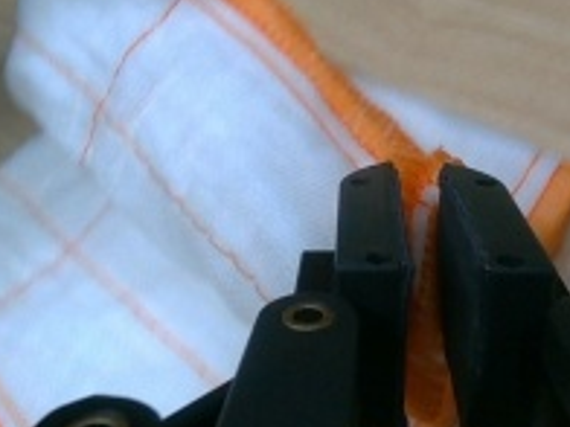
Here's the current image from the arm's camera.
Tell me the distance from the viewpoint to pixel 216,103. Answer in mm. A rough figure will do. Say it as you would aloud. one hundred forty-two millimetres
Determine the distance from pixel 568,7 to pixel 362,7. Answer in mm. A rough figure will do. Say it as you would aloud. sixty-six millimetres
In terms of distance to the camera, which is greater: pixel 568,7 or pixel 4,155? pixel 4,155
